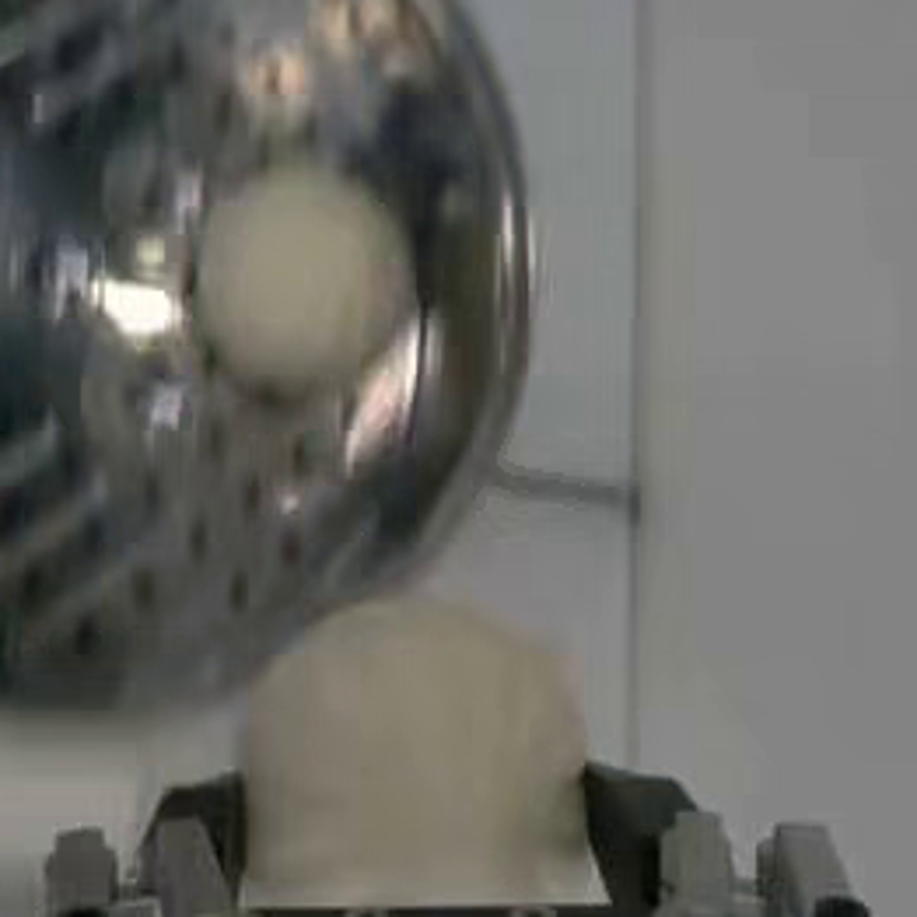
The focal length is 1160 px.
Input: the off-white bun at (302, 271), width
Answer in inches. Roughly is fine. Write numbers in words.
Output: Three inches
